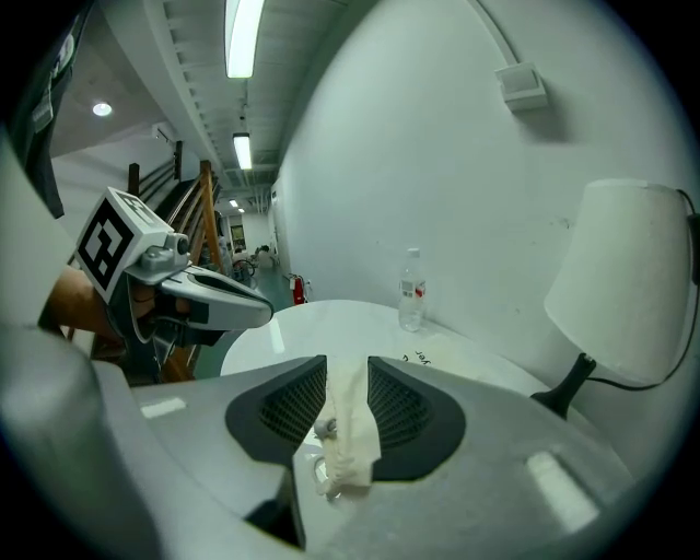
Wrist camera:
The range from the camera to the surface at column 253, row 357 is 370 mm.
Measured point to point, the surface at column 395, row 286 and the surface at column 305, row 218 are 1204 mm apart.
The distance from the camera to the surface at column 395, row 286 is 605 mm.
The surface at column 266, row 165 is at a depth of 2616 mm.
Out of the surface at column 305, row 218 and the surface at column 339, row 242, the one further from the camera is the surface at column 305, row 218.
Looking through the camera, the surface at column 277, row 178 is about 2790 mm away.
